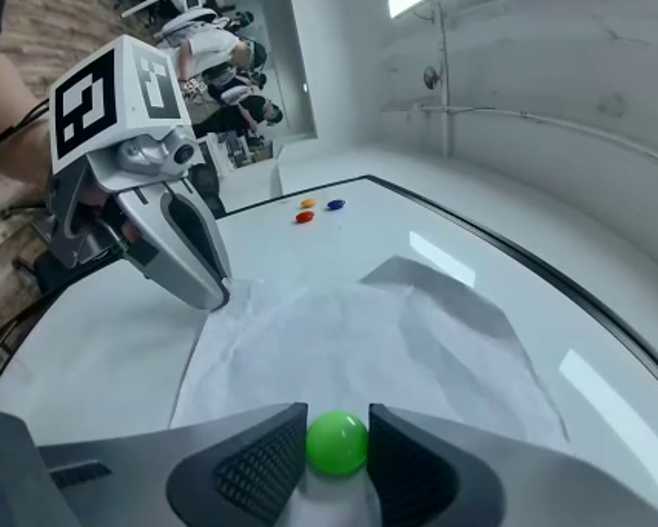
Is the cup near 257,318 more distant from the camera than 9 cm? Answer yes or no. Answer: Not in this picture
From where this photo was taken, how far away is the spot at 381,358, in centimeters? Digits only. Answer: 13.0
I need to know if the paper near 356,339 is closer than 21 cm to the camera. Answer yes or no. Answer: Yes
